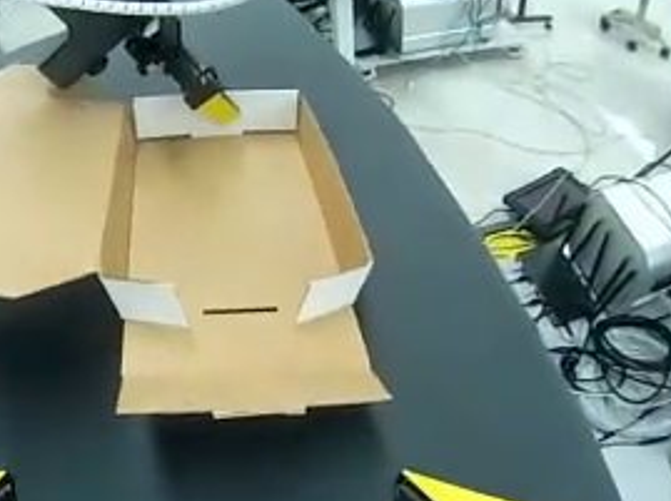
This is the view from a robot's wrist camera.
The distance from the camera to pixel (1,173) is 27.0 cm.
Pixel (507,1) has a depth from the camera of 218.7 cm.
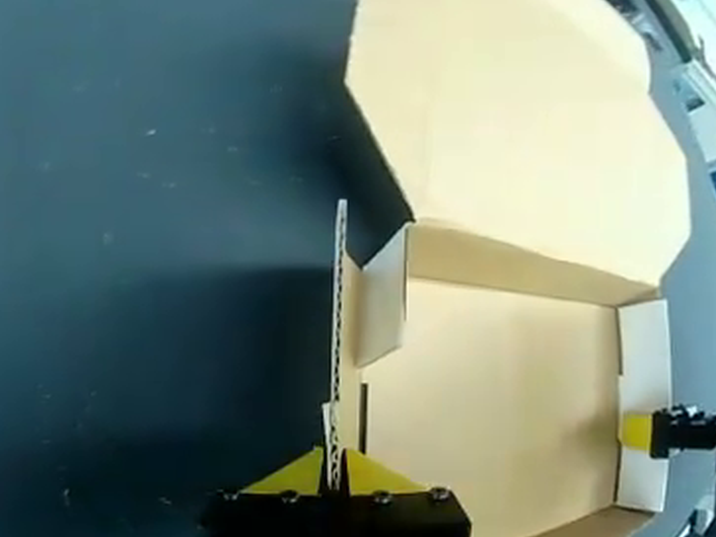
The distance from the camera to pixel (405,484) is 8.6 cm.
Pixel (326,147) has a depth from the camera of 18.9 cm.
